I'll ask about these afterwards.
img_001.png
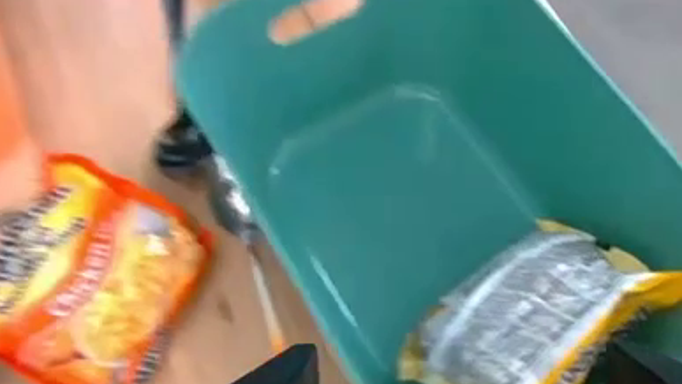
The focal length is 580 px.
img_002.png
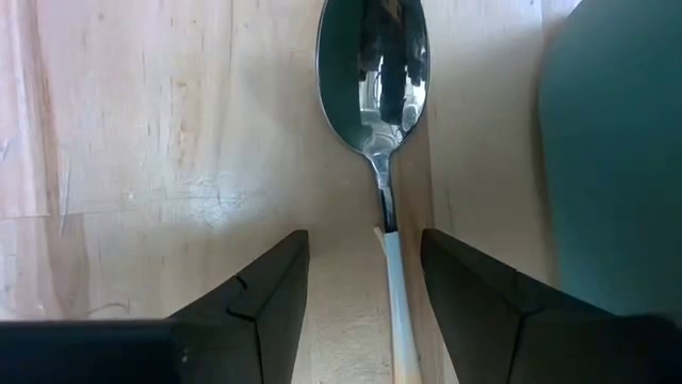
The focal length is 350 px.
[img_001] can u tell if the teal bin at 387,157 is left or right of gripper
left
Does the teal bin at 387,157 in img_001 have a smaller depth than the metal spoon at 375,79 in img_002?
no
